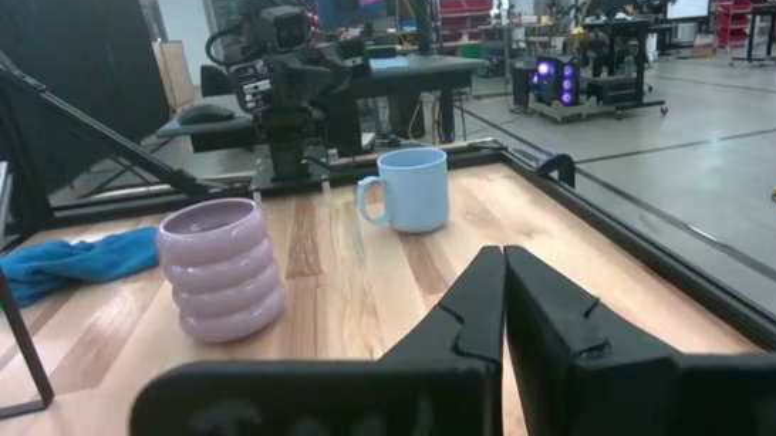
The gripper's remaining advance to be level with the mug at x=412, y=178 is 41.5cm.
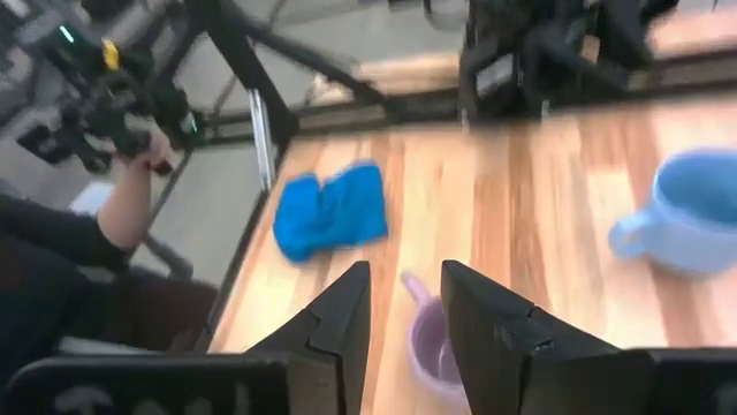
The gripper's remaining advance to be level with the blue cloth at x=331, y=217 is 37.0cm.
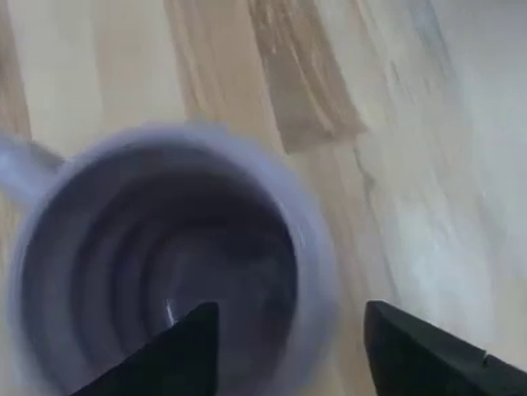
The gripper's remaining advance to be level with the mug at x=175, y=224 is 6.7cm.
